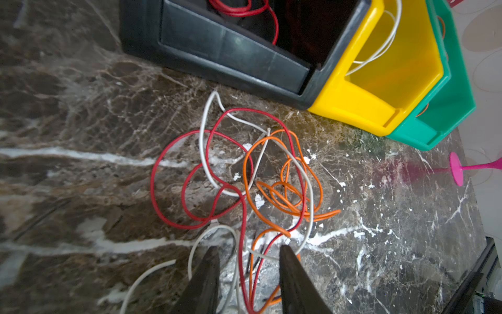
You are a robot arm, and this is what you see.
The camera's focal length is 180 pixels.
Suppose the gripper grabbed at its current spot and missed the marble at (x=95, y=109); from the camera's view, was the marble at (x=95, y=109) to the right or left of the miss?
left

Is there more horizontal room between the yellow bin at (x=370, y=99) and the left edge of the photo than between it and the right edge?
yes

Would an arrow drawn from the gripper pointing away from the marble at (x=95, y=109) aim to the left or right?
right

